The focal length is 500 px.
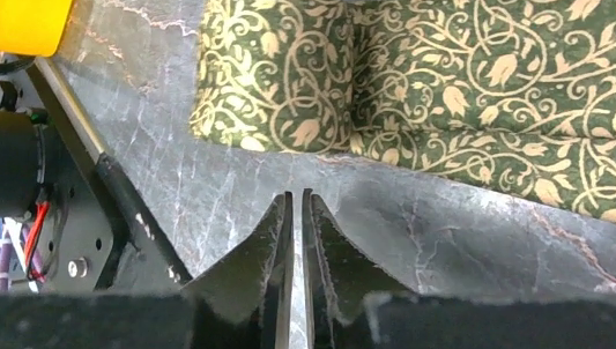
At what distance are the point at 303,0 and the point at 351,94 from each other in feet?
0.10

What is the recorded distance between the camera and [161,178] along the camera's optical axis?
0.23 m

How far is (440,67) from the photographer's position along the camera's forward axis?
0.417 ft

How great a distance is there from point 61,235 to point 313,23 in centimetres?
22.0

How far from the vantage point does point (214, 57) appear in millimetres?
126

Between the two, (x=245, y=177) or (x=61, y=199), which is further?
(x=61, y=199)

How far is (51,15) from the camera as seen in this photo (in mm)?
289

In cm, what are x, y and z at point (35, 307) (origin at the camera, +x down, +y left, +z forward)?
(0.9, 1.8, 3.4)

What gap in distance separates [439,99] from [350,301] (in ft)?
0.23

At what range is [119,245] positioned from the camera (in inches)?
9.63

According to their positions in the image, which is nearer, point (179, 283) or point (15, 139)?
point (179, 283)

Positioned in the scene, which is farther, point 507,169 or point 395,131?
point 395,131

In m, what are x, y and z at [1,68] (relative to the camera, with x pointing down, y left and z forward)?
(-0.061, 0.176, 0.280)

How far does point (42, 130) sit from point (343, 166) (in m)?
0.20

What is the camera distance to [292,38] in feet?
0.38

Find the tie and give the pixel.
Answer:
[533, 99]

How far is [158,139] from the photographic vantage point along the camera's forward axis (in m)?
0.23

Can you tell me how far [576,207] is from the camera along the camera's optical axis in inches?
4.43
